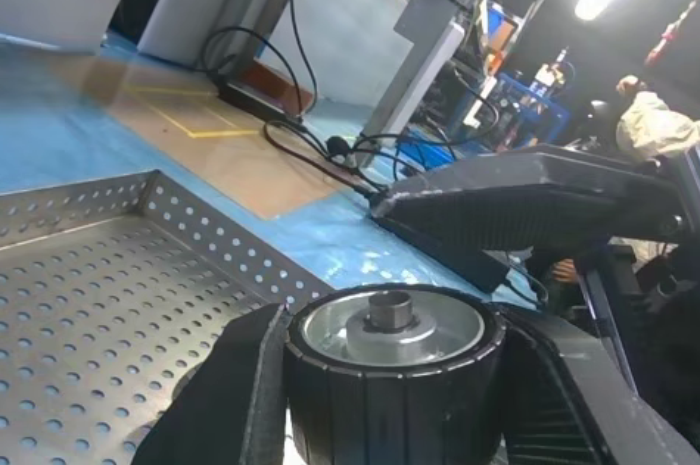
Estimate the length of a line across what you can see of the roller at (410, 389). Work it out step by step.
Real size ≈ 3.4 cm
Endpoints: (286, 389), (498, 389)
Size in the image = 498 - 286 = 212 px
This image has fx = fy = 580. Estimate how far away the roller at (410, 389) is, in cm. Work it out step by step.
Distance from the camera = focal length * real size / size in the image = 580 * 3.4 / 212 = 9.3 cm
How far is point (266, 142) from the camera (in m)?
0.834
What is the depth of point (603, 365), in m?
0.078
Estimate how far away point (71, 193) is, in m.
0.358
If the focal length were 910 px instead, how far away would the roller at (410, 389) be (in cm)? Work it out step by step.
Distance from the camera = focal length * real size / size in the image = 910 * 3.4 / 212 = 14.6 cm
